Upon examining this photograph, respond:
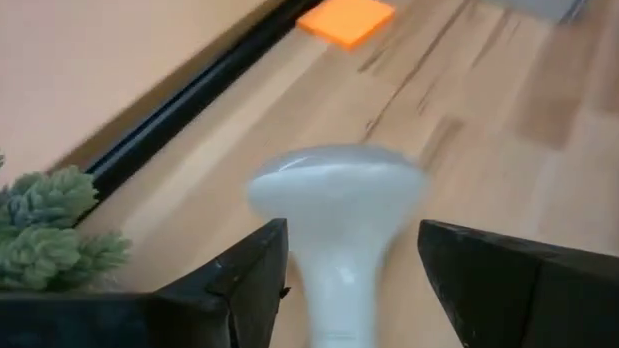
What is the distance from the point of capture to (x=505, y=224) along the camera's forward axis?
0.201m

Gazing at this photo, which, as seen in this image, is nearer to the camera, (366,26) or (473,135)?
(473,135)

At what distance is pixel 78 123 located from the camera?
0.306 meters

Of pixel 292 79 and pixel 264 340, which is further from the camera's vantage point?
pixel 292 79

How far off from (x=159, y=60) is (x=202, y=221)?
0.216m

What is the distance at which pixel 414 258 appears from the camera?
19.5 centimetres

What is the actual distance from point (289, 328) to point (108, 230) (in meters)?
0.148

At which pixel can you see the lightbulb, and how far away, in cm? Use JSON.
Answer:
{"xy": [335, 195], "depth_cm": 13.7}

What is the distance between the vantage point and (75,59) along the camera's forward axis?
1.215ft

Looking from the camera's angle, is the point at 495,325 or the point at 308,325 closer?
the point at 495,325

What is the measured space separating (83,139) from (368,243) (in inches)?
11.04

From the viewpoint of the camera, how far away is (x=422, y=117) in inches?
10.22

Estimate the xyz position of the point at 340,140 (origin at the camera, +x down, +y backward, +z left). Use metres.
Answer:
(-0.026, -0.255, -0.024)

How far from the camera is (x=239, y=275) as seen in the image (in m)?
0.063

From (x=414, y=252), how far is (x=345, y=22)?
25.1 cm

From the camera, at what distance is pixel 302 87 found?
29.5 centimetres

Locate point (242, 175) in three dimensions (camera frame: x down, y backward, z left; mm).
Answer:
(1, -246, 51)

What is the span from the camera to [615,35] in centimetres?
28.8
